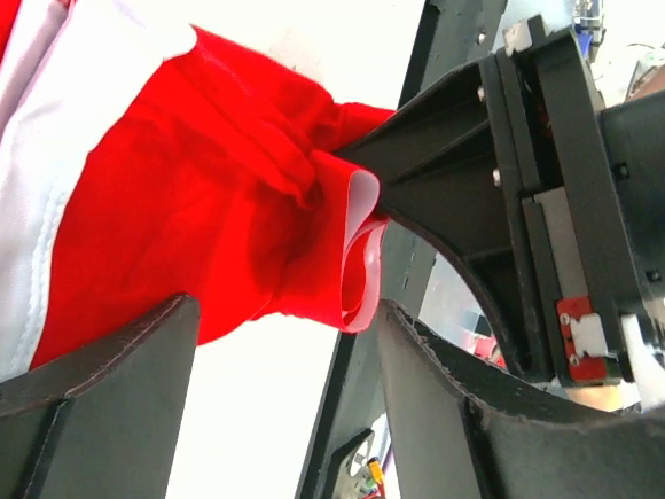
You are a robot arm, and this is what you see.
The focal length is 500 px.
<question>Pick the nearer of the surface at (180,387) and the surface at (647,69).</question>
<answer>The surface at (180,387).</answer>
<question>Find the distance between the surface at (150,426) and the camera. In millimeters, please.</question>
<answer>103 millimetres.</answer>
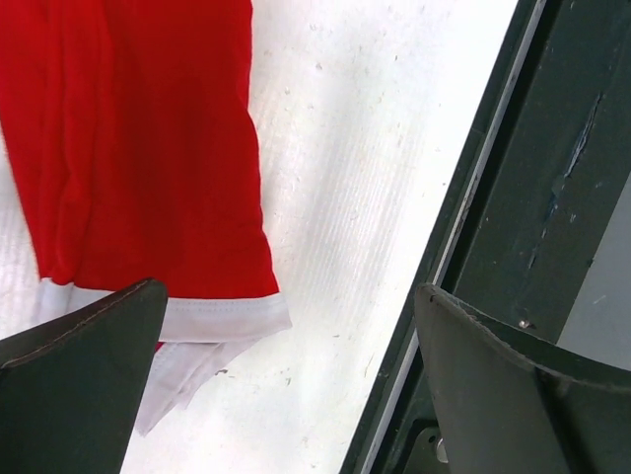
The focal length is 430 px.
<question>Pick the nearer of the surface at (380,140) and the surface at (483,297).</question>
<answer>The surface at (380,140).</answer>
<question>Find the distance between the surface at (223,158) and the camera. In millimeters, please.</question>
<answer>182 millimetres.</answer>
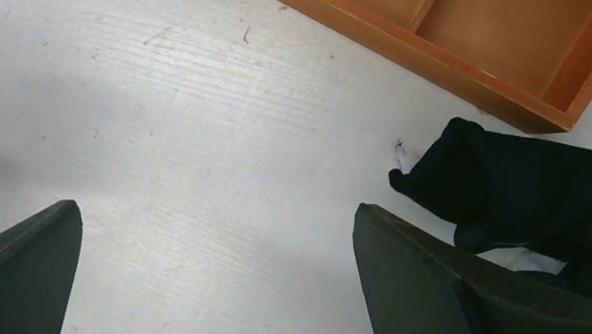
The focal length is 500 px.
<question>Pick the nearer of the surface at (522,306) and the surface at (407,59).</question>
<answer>The surface at (522,306).</answer>
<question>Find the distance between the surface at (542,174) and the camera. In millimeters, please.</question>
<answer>269 millimetres.</answer>
